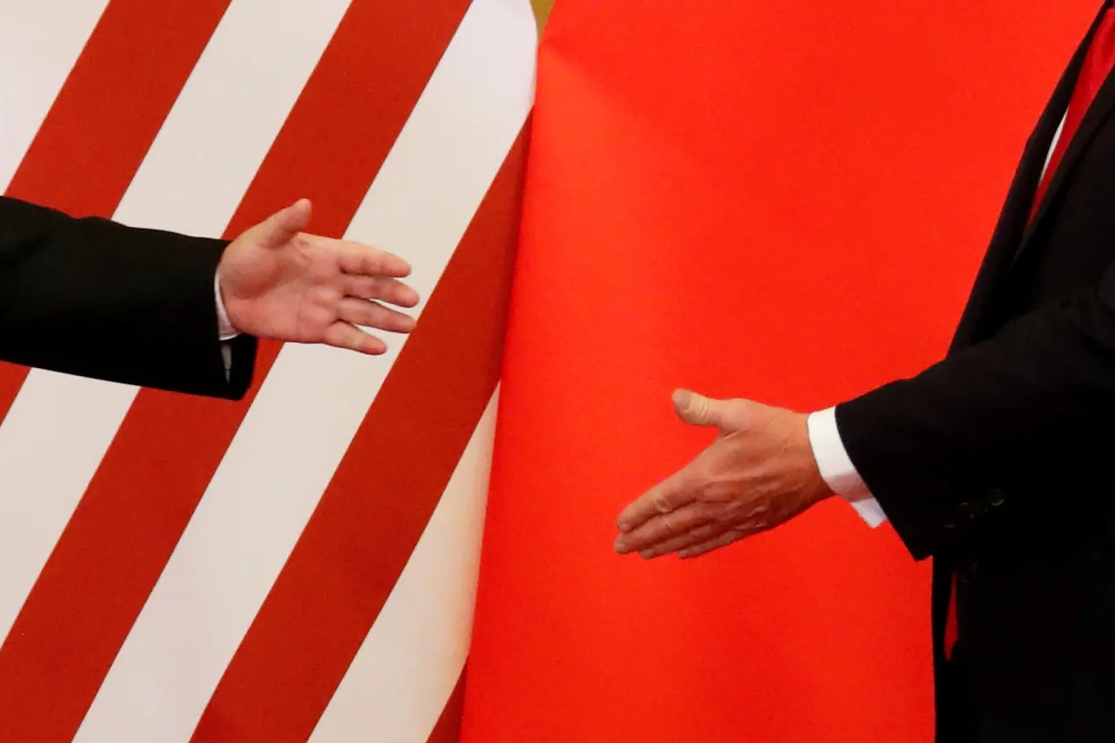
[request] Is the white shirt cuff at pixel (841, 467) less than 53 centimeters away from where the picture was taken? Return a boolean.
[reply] False
